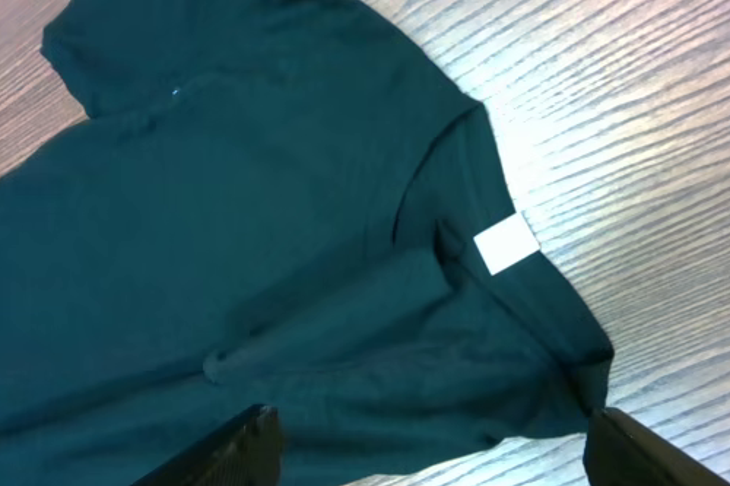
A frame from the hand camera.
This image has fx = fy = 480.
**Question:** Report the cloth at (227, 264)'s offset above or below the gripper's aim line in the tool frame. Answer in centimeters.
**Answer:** Down: 7.8cm.

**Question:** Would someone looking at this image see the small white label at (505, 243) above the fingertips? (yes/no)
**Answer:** Yes.

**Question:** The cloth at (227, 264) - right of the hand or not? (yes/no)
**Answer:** No.

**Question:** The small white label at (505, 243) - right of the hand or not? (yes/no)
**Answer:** Yes.

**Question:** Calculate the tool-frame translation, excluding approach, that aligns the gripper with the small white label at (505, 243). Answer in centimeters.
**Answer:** Right: 4.5cm, then down: 4.6cm.

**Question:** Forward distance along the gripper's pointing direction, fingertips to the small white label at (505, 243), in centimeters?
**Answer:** About 20.8cm.

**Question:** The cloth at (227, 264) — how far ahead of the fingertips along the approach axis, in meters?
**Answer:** About 0.240m.

